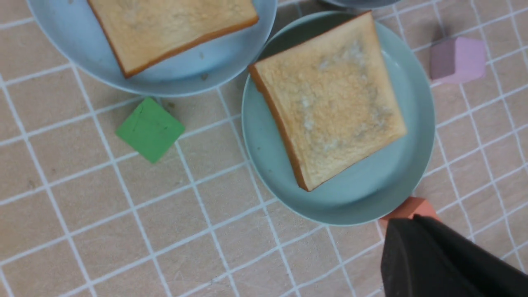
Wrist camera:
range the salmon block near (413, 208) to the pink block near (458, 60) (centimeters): 14.6
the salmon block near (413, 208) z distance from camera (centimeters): 32.8
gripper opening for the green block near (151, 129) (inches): 1.4
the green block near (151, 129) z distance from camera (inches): 10.5
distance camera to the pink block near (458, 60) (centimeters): 35.0
